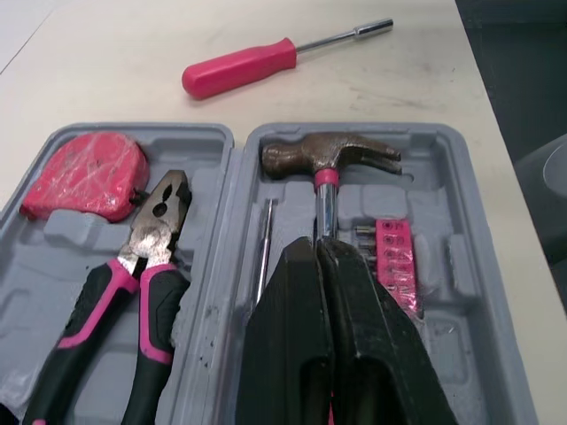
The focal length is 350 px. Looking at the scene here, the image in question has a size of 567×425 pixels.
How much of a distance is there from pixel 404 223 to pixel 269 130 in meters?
0.09

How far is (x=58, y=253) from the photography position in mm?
180

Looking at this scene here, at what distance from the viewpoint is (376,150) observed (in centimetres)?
18.2

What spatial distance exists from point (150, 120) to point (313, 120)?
11.5cm

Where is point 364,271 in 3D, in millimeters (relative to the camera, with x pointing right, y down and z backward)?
(17, 12, -73)

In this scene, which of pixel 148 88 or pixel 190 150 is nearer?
pixel 190 150

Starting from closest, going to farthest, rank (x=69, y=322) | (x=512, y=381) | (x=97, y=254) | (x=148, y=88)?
(x=512, y=381), (x=69, y=322), (x=97, y=254), (x=148, y=88)

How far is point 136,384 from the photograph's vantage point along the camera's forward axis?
0.448ft

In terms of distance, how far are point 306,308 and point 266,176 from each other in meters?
0.14

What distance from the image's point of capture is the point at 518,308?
0.519 feet

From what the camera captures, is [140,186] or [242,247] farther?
[140,186]

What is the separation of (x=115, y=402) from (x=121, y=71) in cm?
24.5

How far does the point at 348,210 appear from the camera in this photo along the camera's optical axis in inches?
6.77

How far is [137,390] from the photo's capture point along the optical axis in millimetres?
135

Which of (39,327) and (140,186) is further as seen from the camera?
(140,186)

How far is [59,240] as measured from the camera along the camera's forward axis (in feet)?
0.60

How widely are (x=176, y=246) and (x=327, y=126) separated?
10.6 cm

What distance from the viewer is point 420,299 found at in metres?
0.15

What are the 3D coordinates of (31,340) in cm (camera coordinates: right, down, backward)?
(-11.4, 5.7, -15.6)

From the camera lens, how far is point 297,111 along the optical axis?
24.1 centimetres

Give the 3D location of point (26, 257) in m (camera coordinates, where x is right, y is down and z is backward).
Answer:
(-0.136, 0.023, -0.181)

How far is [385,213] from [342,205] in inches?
0.84

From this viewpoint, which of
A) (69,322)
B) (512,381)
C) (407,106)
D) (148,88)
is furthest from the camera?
(148,88)
